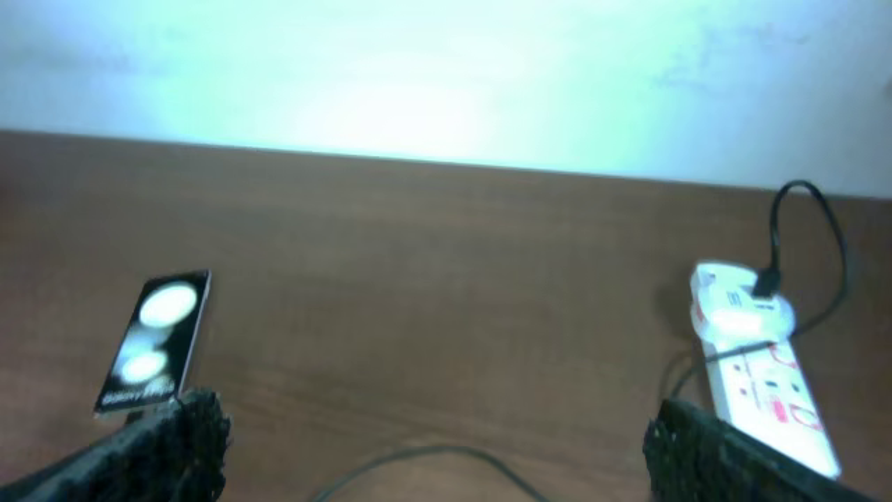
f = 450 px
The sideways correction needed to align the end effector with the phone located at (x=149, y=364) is 0.272 meters to the left.
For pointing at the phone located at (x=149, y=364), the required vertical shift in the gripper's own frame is down.
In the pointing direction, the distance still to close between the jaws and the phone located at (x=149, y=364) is 0.260 meters.
